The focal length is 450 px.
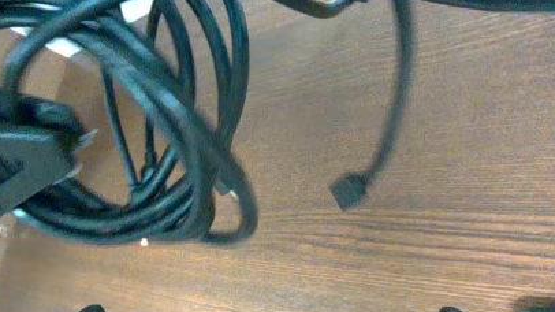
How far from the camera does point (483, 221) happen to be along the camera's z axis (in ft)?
1.05

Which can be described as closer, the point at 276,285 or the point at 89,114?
the point at 276,285

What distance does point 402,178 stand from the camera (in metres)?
0.37

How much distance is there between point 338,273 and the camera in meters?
0.38

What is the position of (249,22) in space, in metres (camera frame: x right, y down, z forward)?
(-0.038, -0.178, 0.602)

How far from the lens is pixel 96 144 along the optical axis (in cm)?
78.3

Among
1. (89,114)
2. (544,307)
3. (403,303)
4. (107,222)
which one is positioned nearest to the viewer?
(107,222)

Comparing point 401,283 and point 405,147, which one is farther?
point 405,147

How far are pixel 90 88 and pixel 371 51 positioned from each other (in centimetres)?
64.9

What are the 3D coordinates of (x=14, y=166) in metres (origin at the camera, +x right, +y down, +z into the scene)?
(-0.084, 0.003, 0.139)

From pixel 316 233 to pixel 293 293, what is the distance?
0.06 meters

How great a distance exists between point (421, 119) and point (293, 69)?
18.1 centimetres

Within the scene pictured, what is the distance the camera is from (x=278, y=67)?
530 mm

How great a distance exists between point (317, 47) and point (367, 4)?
0.220ft

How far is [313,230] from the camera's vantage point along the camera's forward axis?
1.354 ft

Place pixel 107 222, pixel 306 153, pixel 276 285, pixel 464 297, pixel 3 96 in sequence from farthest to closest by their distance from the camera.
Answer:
pixel 306 153 → pixel 276 285 → pixel 464 297 → pixel 107 222 → pixel 3 96

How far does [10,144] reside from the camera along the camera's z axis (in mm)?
131

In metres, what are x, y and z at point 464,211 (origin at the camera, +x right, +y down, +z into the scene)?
(0.139, 0.041, 0.331)

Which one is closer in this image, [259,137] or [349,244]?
[349,244]

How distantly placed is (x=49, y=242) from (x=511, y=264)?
2.428 ft

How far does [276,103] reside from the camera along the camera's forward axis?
1.670 ft

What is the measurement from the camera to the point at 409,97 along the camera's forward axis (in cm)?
39.9

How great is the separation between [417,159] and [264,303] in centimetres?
19.5
